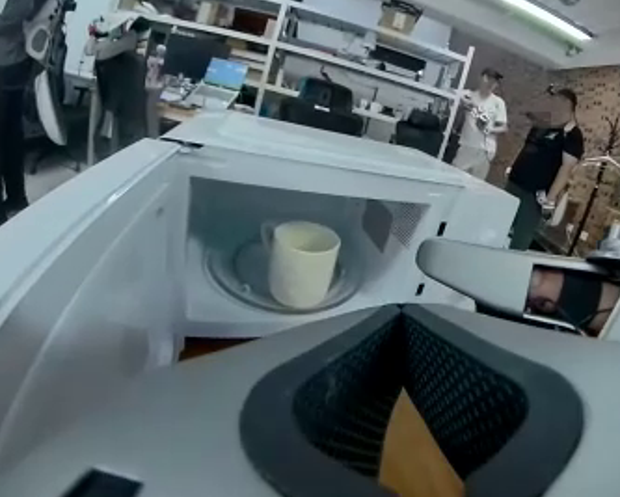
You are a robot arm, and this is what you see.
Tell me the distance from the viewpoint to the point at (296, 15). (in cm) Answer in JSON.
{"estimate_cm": 227}
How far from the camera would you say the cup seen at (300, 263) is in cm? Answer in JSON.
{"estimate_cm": 36}
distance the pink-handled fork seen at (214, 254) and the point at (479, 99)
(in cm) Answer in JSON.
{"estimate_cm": null}
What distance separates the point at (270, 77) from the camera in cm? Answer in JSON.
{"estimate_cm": 232}
